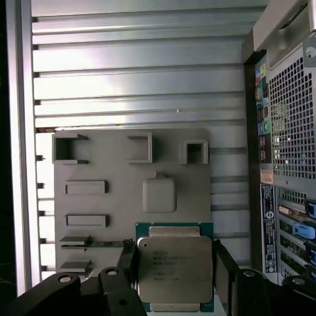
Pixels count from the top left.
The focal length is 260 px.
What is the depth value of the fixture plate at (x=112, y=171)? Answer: 36.2cm.
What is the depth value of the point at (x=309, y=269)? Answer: 23.2cm.
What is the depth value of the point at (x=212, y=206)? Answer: 36.5cm.
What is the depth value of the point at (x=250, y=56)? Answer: 32.8cm.
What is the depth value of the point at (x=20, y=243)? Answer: 36.9cm.
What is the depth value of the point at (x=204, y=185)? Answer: 36.1cm.
